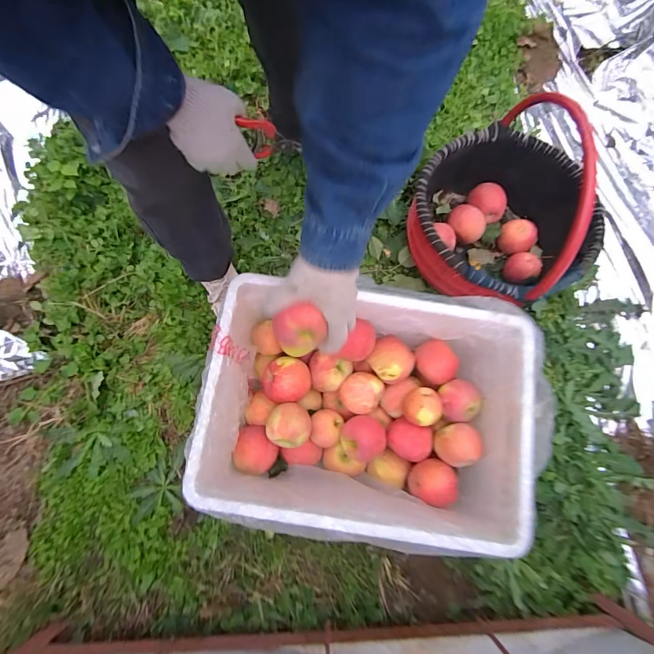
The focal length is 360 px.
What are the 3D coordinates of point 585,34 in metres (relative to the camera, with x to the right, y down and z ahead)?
(0.798, -0.903, 1.116)

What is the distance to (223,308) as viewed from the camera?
0.554m

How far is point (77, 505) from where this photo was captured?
2.438 feet

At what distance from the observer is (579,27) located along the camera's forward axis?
1.134m

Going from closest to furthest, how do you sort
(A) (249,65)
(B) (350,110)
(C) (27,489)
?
(B) (350,110) < (C) (27,489) < (A) (249,65)

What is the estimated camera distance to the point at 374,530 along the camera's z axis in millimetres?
496

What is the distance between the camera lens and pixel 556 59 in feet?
3.716

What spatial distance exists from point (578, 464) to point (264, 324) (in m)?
0.737

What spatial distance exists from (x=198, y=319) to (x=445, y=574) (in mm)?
765

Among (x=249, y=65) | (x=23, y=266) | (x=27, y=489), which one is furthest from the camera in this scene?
(x=249, y=65)

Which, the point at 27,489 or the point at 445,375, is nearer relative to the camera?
the point at 445,375

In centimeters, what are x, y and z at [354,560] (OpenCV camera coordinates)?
(5.3, 45.7, 70.8)

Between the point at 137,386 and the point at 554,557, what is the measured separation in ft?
3.128

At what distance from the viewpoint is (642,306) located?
2.885ft

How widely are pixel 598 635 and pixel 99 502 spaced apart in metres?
0.975

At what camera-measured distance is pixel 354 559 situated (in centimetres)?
70.8

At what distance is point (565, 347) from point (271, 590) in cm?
83.1

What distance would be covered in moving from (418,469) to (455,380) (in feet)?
0.569

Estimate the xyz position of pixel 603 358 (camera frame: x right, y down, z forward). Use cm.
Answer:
(65.2, 7.5, 85.3)

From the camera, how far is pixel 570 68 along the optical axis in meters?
1.111

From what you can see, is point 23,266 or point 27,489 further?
point 23,266

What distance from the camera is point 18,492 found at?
74.9 cm

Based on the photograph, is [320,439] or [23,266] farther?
[23,266]
